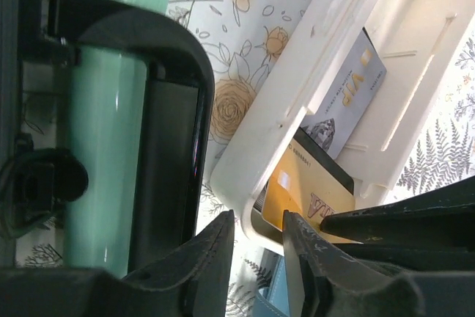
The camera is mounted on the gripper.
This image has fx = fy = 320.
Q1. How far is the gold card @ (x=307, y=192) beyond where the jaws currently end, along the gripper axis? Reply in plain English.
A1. Roughly 3cm ahead of the tips.

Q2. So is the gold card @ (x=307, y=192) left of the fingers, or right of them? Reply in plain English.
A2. Right.

